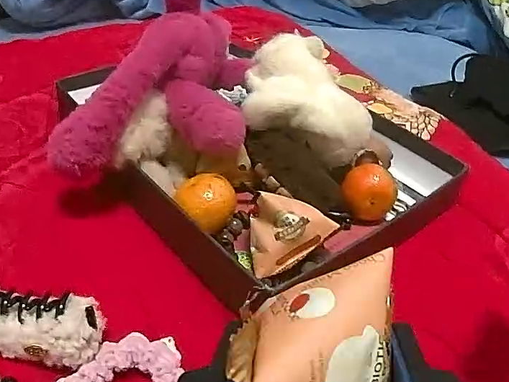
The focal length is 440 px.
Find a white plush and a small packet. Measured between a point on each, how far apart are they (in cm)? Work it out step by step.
White plush: at (293, 89), depth ≈ 29.1 cm
Small packet: at (313, 353), depth ≈ 8.8 cm
Difference across the image ≈ 11.5 cm
Depth difference = 29.1 - 8.8 = 20.3 cm
Total distance = √(difference across the image² + depth difference²) = √(11.5² + 20.3²) = 23.3 cm
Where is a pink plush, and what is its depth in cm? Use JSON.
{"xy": [181, 60], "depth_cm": 28.2}
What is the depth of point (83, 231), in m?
0.262
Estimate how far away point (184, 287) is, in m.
0.242
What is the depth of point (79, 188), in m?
0.295
